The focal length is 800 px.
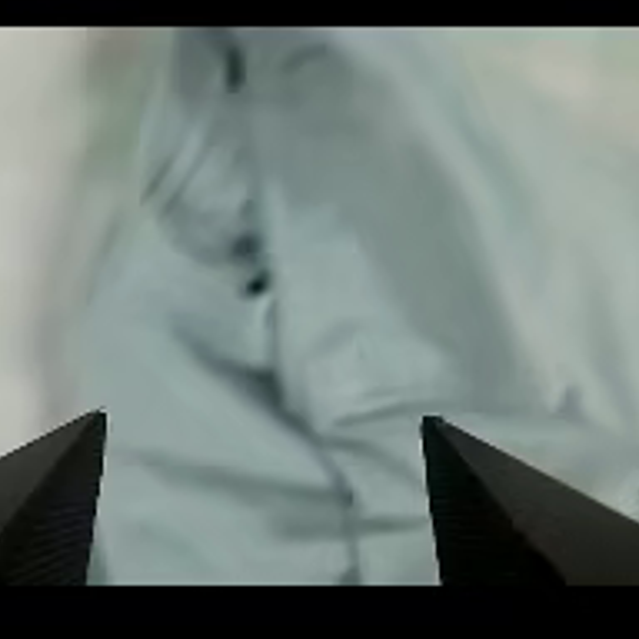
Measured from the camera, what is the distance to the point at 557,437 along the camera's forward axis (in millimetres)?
411

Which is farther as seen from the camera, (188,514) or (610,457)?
(610,457)

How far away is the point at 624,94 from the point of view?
15.48 inches

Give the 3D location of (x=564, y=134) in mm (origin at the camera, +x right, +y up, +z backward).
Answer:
(113, 86, -376)

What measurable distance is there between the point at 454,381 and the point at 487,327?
0.029m

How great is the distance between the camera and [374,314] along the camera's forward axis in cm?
34.0

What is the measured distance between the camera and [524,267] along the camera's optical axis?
0.378m

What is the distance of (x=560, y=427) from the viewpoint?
410 mm

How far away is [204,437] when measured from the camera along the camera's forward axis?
31.0 cm

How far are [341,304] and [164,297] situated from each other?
2.99 inches

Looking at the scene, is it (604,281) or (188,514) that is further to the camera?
(604,281)

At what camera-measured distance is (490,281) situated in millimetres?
370

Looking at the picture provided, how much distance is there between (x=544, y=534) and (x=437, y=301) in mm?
275

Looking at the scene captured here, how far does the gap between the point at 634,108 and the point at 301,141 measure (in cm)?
18.8

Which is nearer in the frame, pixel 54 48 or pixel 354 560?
pixel 54 48

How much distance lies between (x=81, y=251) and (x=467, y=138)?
0.569 feet

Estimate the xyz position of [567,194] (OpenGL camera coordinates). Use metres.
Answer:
(0.117, 0.059, -0.384)

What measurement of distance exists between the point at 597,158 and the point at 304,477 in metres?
0.207

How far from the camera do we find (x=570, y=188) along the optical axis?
384mm

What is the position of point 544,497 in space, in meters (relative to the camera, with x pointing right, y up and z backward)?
(0.025, -0.020, -0.093)

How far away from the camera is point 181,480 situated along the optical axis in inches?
12.14
